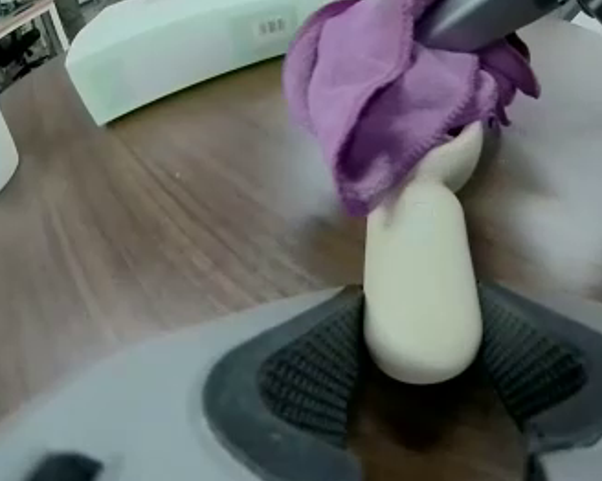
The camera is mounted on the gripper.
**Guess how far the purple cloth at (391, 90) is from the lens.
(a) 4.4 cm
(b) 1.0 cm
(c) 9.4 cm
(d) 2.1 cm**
c

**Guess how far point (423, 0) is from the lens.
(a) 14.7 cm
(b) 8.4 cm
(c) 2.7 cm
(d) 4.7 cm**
b

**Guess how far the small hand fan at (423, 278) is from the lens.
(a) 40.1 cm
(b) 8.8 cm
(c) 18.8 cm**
b

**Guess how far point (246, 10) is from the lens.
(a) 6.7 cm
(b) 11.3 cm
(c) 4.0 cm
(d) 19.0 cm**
d

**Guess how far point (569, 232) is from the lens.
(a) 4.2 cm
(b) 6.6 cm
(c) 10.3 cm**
c

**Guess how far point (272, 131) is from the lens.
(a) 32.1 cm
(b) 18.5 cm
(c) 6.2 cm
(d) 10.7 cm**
b

